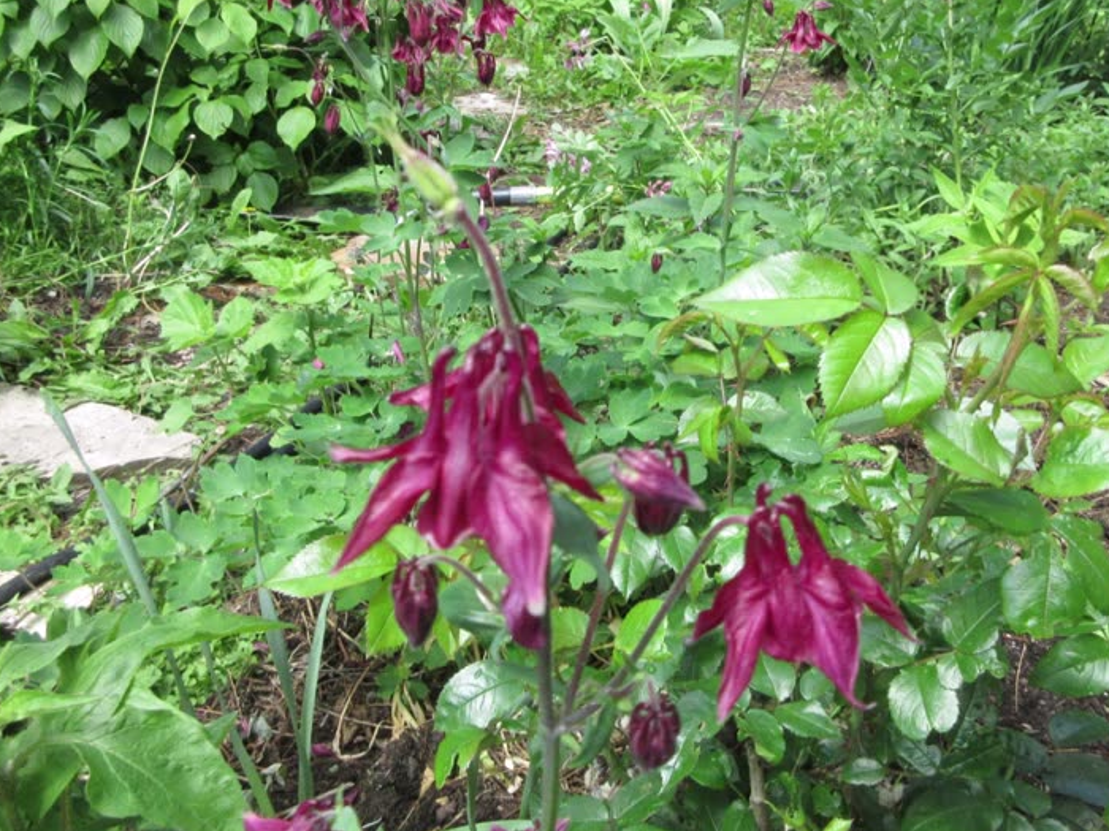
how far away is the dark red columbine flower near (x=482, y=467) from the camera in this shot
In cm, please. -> 25.0 centimetres
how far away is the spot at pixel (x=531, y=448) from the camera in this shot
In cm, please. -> 25.4 centimetres
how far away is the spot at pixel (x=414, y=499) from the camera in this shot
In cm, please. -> 25.2 centimetres
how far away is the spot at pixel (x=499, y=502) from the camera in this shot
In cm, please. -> 24.8 centimetres
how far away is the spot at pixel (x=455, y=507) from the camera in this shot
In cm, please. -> 24.9 centimetres
